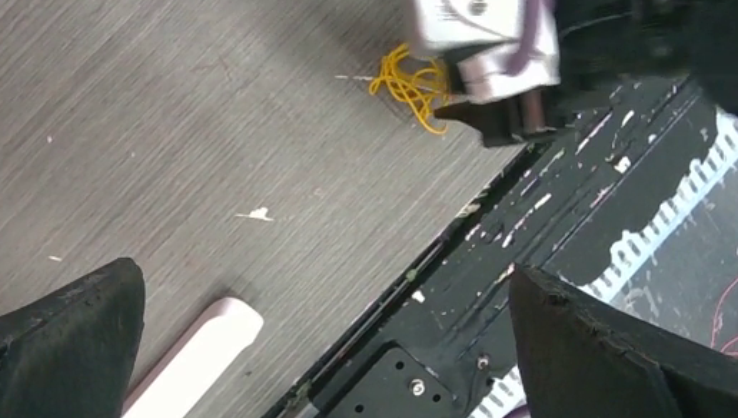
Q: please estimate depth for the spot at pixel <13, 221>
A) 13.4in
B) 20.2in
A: A
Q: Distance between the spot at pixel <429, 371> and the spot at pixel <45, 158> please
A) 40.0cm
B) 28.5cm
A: B
